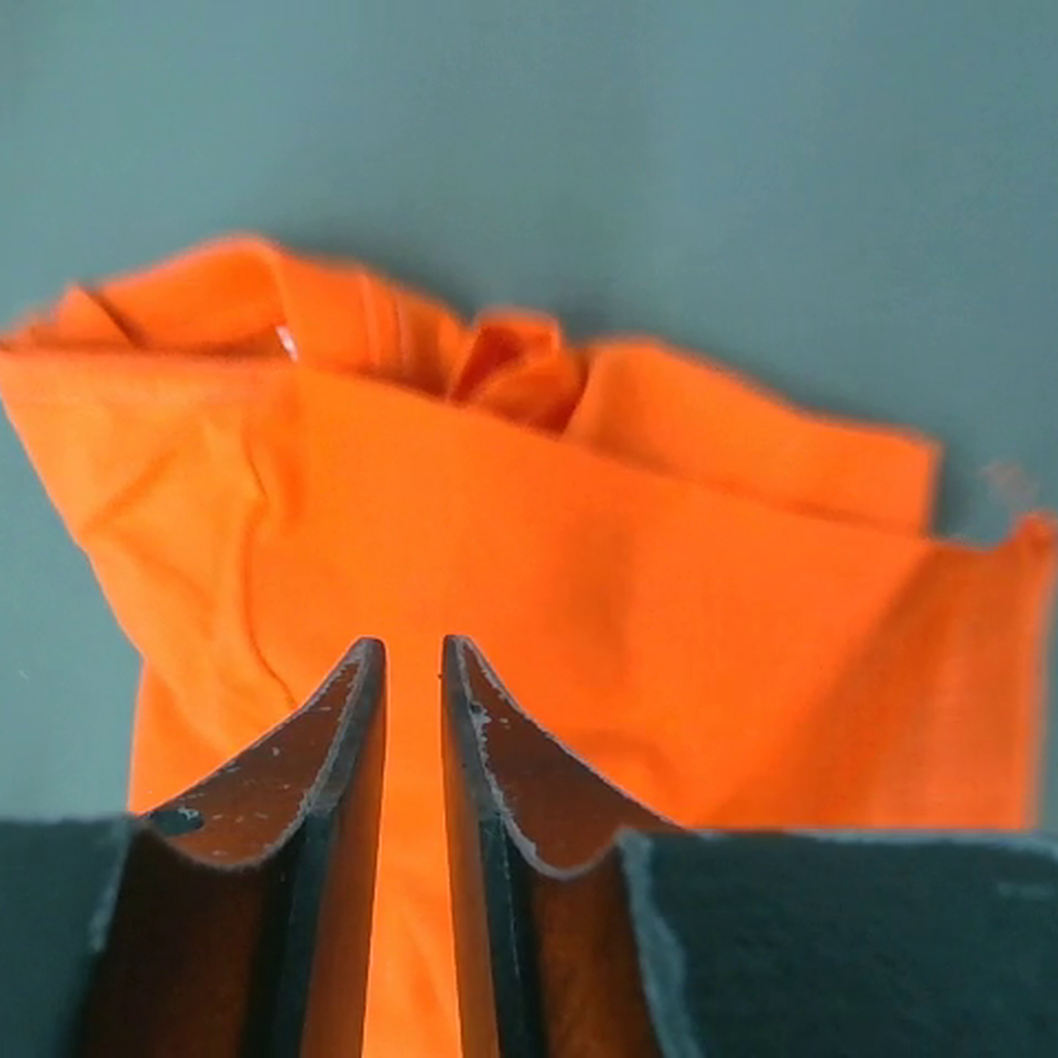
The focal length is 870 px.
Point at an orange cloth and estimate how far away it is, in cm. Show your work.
Location: (294, 461)
Endpoints: (139, 713), (936, 447)
Size in pixels = sqrt((936 - 139)^2 + (713 - 447)^2) = 840 px
True size ≈ 21.2 cm
Depth = focal length * true size / size in pixels = 870 * 21.2 / 840 = 22.0 cm
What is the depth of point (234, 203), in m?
0.238
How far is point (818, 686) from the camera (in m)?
0.175
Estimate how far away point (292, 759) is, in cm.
9.1
